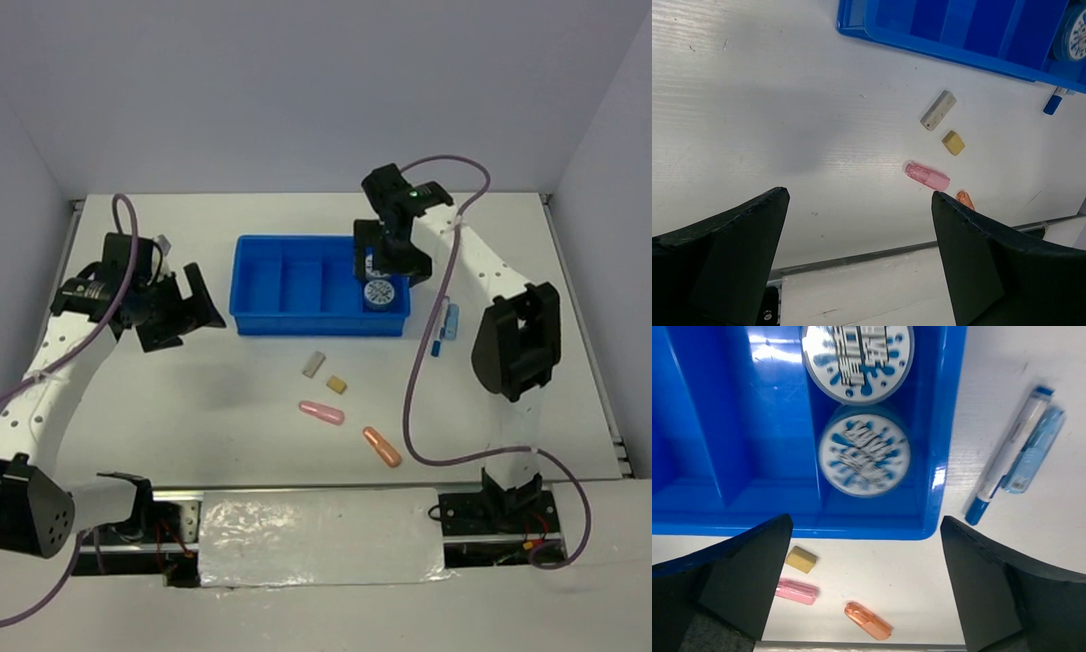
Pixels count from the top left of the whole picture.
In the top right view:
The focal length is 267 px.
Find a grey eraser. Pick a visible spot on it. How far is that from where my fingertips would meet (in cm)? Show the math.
Where the fingertips would meet: pixel (857, 195), depth ≈ 14.9 cm
Grey eraser: pixel (937, 109), depth ≈ 35.1 cm
Ahead = object depth - fingertip depth = 35.1 - 14.9 = 20.2 cm
Right of the fingertips ≈ 9.7 cm
Down from the fingertips ≈ -9.0 cm
Straight-line distance = √(ahead² + right² + down²) = √(20.2² + 9.7² + (-9.0)²) = 24.1 cm
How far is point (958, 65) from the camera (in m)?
0.35
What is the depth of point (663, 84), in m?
0.23
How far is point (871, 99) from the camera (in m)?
0.32
